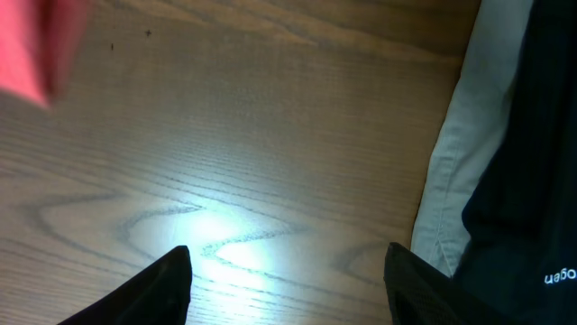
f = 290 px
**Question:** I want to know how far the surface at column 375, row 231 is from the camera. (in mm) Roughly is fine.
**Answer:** 304

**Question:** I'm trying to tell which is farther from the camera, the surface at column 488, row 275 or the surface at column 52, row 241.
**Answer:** surface at column 52, row 241

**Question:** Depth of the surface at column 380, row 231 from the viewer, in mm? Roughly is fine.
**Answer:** 304

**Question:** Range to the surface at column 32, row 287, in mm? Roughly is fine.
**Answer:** 319

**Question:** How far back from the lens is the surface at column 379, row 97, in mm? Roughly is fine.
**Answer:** 285

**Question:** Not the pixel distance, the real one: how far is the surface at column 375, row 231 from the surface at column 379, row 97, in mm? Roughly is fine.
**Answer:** 136

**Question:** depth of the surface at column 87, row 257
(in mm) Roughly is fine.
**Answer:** 313

